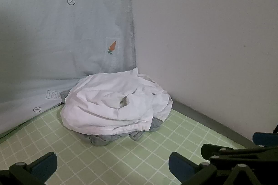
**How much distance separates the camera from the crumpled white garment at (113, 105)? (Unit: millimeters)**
494 millimeters

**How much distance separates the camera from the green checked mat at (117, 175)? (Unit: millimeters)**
416 millimeters

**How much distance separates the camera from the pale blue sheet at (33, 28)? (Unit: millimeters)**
436 millimeters

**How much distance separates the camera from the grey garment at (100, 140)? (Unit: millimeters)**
496 millimeters

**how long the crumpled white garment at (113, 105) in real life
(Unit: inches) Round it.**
15 inches

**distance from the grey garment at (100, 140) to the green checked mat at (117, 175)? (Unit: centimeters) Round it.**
12 centimeters

